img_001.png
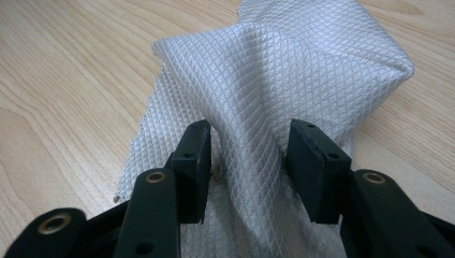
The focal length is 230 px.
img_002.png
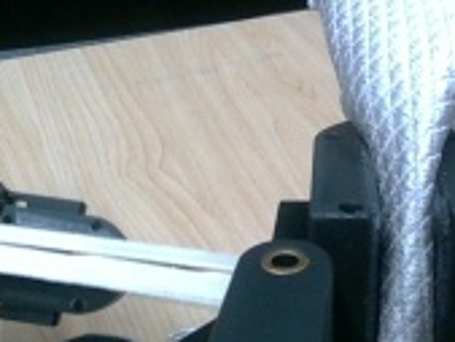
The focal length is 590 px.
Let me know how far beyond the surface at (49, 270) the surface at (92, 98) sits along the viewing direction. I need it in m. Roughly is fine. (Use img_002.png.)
0.37 m
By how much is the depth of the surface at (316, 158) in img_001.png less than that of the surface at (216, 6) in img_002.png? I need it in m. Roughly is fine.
1.36 m
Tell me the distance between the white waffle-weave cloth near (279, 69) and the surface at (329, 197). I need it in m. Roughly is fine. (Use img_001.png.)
0.06 m
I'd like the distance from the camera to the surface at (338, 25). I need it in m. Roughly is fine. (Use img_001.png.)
0.11 m
